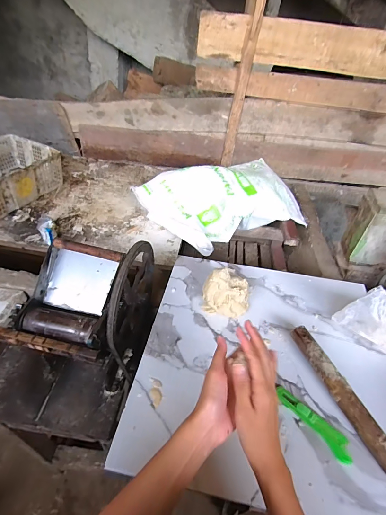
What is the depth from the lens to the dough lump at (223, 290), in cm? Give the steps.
Opposite edges: (227, 267), (227, 318)
True size across the line of sight ≈ 11.5 cm
Apparent size = 318 - 267 = 51 px
Focal length ≈ 280 px
Depth = focal length × true size / apparent size = 280 × 11.5 / 51 = 63.1 cm
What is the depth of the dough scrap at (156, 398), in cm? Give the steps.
Opposite edges: (153, 387), (159, 405)
True size across the line of sight ≈ 3.5 cm
Apparent size = √((159 - 153)² + (405 - 387)²) = 19 px
Depth = focal length × true size / apparent size = 280 × 3.5 / 19 = 51.6 cm
